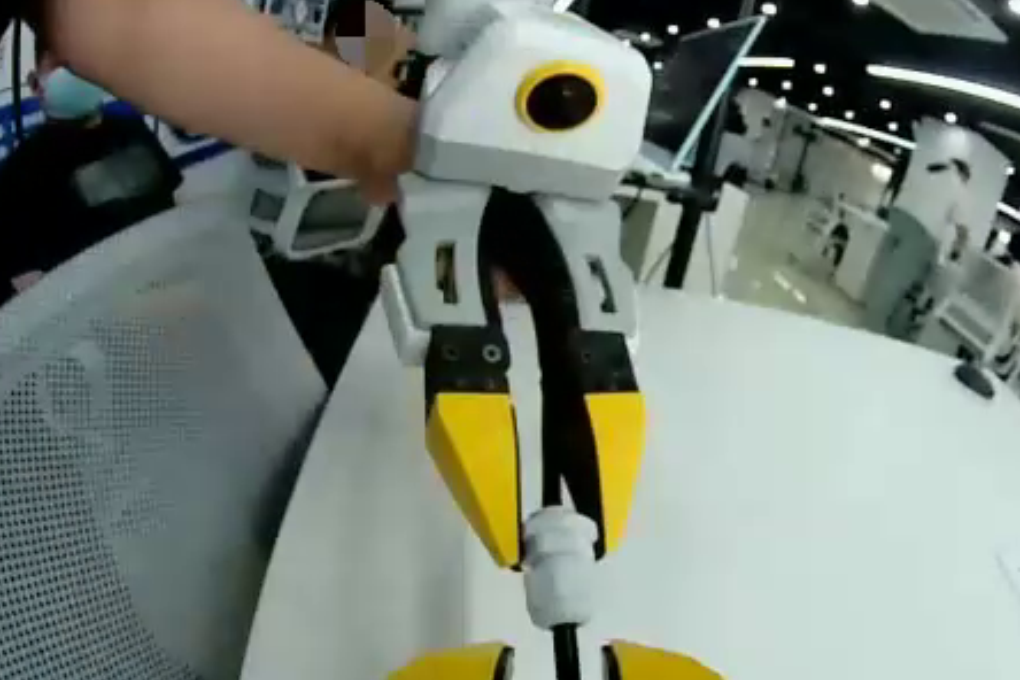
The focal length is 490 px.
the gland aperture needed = 19 mm
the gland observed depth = 120 mm
